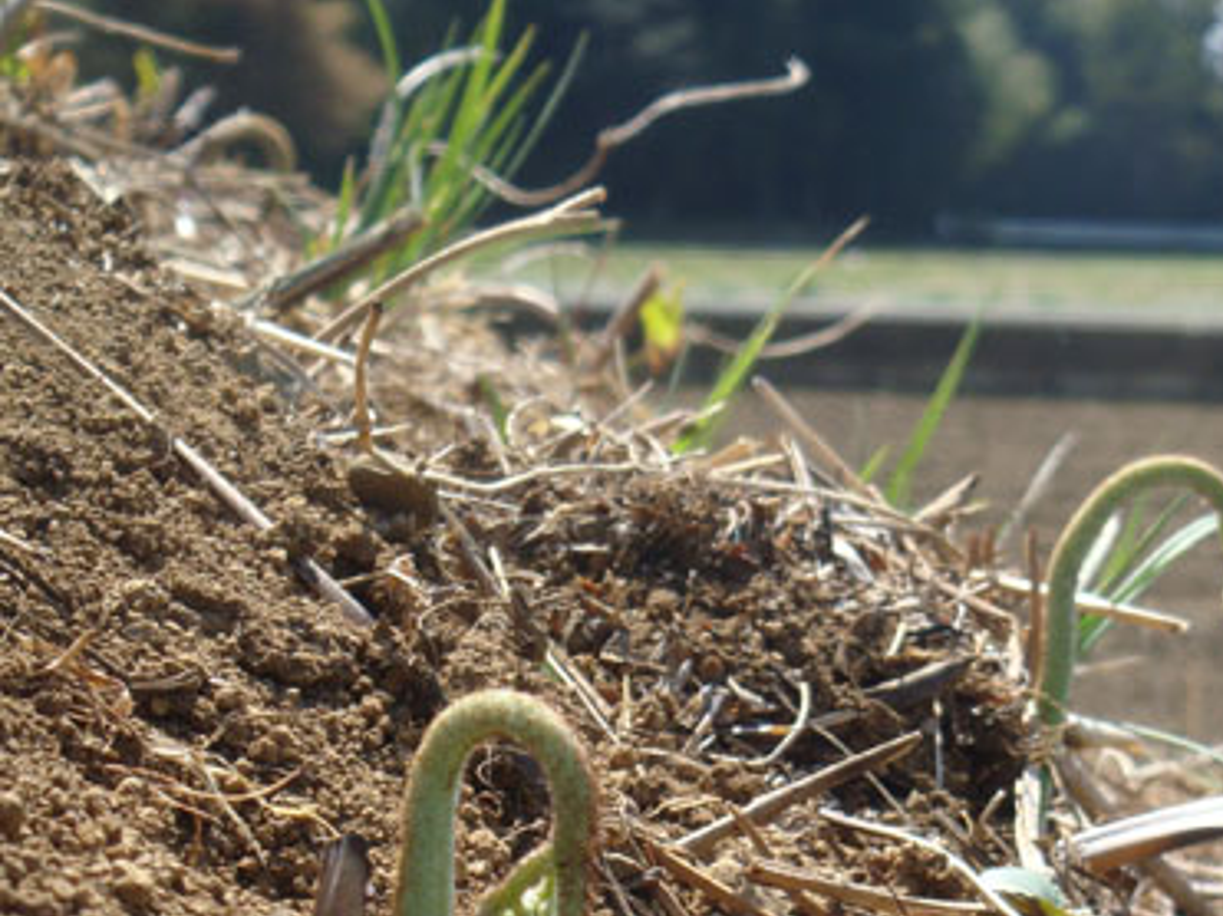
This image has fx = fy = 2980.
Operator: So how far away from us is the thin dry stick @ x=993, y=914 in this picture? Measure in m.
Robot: 0.743 m.
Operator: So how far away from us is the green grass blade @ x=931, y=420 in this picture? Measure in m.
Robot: 0.933 m.
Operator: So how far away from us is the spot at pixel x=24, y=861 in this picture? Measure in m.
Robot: 0.623 m.
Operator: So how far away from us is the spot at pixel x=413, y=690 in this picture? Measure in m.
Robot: 0.719 m.
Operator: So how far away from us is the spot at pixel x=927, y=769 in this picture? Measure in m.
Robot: 0.794 m.
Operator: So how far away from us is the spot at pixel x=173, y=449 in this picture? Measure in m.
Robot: 0.731 m.
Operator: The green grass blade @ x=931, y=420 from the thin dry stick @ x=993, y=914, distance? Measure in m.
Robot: 0.241 m.
